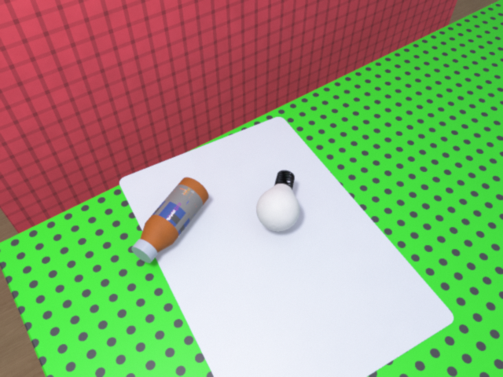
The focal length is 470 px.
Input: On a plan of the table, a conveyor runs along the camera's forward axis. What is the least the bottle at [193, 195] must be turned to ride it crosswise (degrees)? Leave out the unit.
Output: 60
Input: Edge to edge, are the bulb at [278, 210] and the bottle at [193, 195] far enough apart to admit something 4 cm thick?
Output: Yes
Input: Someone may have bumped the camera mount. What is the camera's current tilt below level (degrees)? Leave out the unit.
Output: 52
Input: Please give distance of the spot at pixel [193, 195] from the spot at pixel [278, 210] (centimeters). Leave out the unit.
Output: 12
